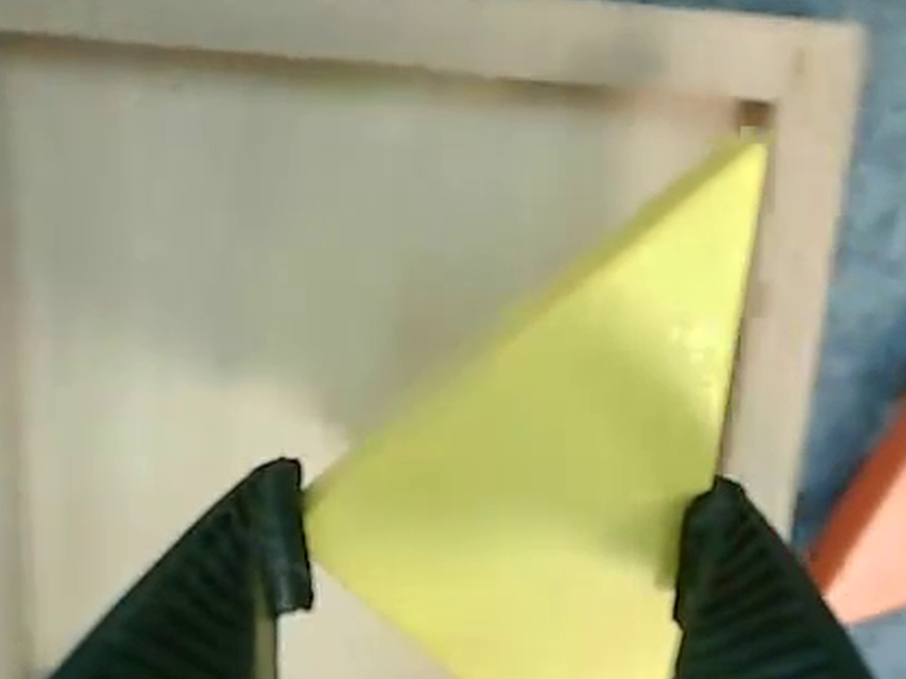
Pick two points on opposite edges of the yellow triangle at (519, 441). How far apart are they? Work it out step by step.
Real size ≈ 3.5 cm
Edge pixels: (404, 417), (709, 481)
Size in pixels = √((709 − 404)² + (481 − 417)²) = 312 px
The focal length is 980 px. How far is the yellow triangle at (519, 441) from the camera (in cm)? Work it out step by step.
Distance = focal length × real size / size in pixels = 980 × 3.5 / 312 = 11.0 cm
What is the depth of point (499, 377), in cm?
10.6
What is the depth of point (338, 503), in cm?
10.9
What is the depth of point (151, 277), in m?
0.139
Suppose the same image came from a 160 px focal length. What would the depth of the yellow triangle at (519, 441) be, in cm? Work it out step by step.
Distance = focal length × real size / size in pixels = 160 × 3.5 / 312 = 1.8 cm
